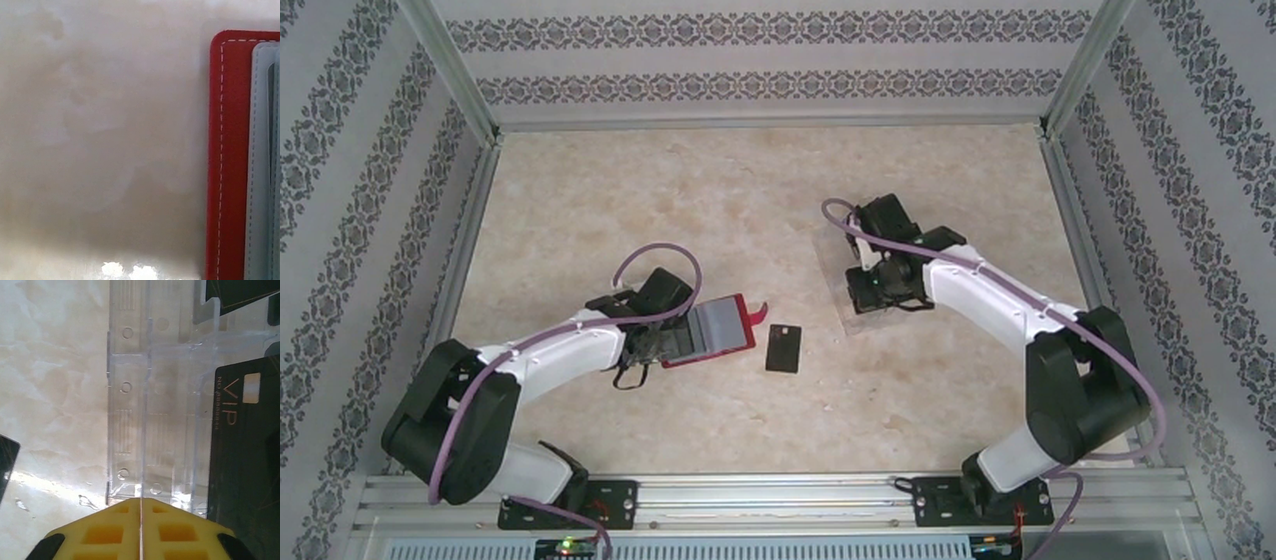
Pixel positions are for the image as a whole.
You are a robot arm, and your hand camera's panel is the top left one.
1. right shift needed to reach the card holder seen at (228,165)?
yep
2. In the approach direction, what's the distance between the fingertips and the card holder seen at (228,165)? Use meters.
roughly 0.015 m
